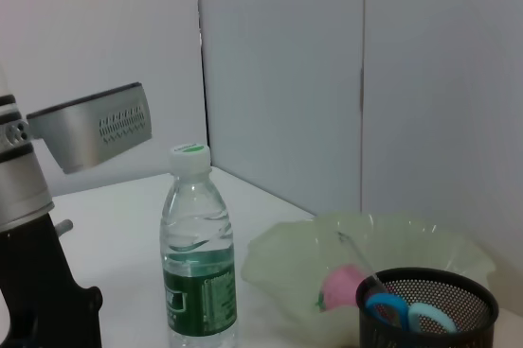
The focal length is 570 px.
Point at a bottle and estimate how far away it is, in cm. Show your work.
Pixel: (200, 260)
Edges: (161, 256), (234, 250)
Size in pixels = sqrt((234 - 161)^2 + (256 - 250)^2) = 73 px
Actual size: about 5.8 cm
Depth = focal length * actual size / size in pixels = 570 * 5.8 / 73 = 45.3 cm
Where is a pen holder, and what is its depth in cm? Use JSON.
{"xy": [423, 344], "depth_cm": 32.3}
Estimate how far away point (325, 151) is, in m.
0.716
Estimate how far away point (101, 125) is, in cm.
37.3
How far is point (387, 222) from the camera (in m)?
0.595
